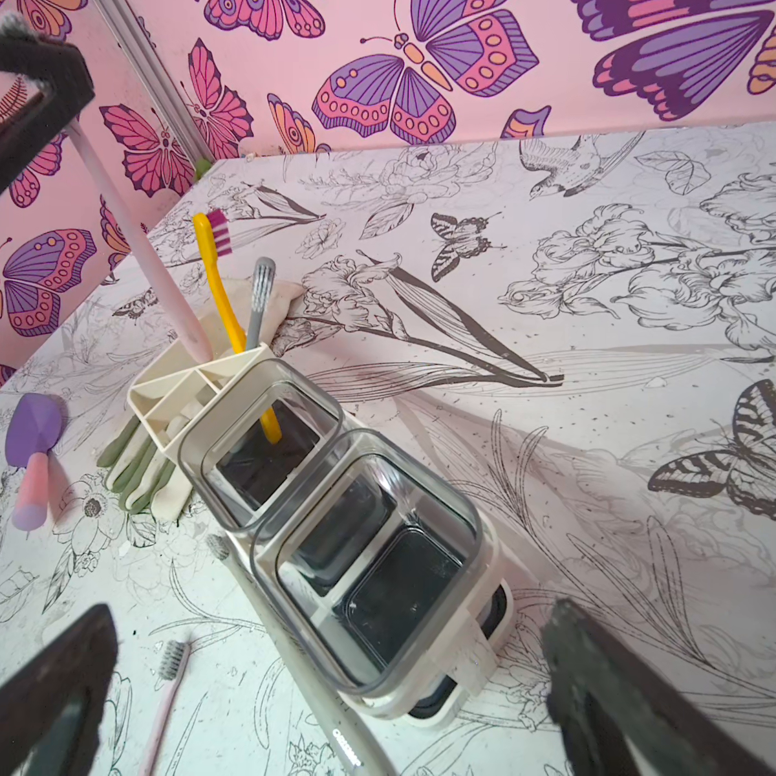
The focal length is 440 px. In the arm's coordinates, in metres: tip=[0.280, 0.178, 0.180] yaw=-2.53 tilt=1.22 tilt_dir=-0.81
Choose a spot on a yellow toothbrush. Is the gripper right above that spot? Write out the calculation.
Yellow toothbrush: pixel (234, 332)
Spot straight below the gripper: (415, 690)
Gap right in the picture ≈ -0.082 m
Gap up in the picture ≈ 0.169 m
Picture right, in the arm's axes = (cos(yaw), sin(yaw)) = (cos(-2.53), sin(-2.53)) = (-0.819, -0.574)
Picture up, in the arm's axes = (-sin(yaw), cos(yaw)) = (0.574, -0.819)
Move = gap right · picture right + gap up · picture up = -0.082 · (-0.819, -0.574) + 0.169 · (0.574, -0.819) = (0.164, -0.091) m
New position = tip + move = (0.280, 0.178) + (0.164, -0.091) = (0.444, 0.087) m
Distance to move = √(0.164² + (-0.091)²) = 0.188 m
Lined up (within 0.02 m)? 0.188 ≥ 0.02, so no
